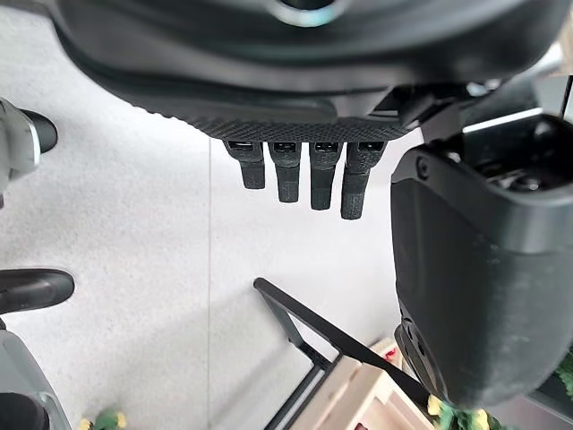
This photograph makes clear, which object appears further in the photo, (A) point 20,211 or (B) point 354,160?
(A) point 20,211

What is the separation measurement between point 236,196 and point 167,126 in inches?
7.92

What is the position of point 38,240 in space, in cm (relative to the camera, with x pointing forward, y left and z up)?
(43.6, 42.8, -2.6)

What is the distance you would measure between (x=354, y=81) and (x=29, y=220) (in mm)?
579

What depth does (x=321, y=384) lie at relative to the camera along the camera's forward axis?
485 mm

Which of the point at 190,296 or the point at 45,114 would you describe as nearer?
the point at 45,114

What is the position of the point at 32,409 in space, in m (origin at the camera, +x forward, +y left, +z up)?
(0.223, 0.230, -0.159)

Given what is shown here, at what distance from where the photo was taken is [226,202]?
0.63 m

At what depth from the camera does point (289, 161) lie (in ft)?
0.48

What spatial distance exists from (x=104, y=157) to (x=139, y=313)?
1.018 feet

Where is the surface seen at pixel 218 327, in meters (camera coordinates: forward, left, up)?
(0.675, 0.206, -0.258)

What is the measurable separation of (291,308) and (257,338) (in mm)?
212

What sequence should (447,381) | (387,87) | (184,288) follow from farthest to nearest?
(184,288), (447,381), (387,87)

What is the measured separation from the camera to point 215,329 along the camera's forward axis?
2.204 feet

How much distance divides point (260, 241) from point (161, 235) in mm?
239

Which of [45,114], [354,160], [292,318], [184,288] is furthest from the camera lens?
[292,318]

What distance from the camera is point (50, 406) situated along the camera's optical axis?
257mm

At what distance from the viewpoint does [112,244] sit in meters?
0.50

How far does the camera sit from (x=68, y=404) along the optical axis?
49.5 centimetres

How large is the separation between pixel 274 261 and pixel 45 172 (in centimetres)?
50.3

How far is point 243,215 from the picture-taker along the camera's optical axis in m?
0.66

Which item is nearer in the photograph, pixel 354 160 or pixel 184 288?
pixel 354 160

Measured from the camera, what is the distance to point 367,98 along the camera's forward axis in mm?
54
